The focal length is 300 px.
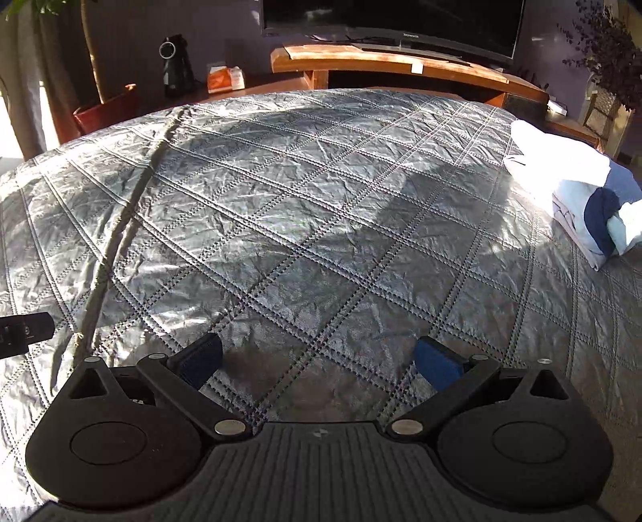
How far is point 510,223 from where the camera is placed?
0.225 metres

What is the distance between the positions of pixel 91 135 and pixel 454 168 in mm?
566

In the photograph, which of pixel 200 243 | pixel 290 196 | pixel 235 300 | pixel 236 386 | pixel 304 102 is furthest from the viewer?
pixel 304 102

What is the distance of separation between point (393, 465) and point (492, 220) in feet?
0.782

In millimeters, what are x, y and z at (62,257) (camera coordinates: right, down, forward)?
(-230, -12, 195)

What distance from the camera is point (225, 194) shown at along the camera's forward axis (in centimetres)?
24.1

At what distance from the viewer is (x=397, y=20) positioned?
0.755m

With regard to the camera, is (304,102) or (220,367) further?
(304,102)

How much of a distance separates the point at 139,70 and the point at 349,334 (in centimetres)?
131.3

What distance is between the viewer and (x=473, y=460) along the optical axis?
4.3 cm

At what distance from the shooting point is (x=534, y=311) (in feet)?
0.544

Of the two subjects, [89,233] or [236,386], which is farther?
[89,233]

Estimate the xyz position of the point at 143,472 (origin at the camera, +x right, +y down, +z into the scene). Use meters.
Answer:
(-0.032, 0.037, 0.038)

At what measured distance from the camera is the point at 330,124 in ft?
1.109

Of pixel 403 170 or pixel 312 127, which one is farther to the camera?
pixel 312 127

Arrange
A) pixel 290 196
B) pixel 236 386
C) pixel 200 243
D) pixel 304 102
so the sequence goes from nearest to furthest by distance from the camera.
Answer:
1. pixel 236 386
2. pixel 200 243
3. pixel 290 196
4. pixel 304 102

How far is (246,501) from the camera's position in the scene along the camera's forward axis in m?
0.037

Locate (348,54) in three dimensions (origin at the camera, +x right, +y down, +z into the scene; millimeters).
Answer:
(85, -649, 732)

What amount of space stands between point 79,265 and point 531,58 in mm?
1964

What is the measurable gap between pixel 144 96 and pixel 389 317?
1.245 m

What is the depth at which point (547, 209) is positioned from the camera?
9.54 inches

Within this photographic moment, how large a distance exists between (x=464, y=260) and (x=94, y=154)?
0.481 m

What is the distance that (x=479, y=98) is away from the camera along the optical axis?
3.162ft
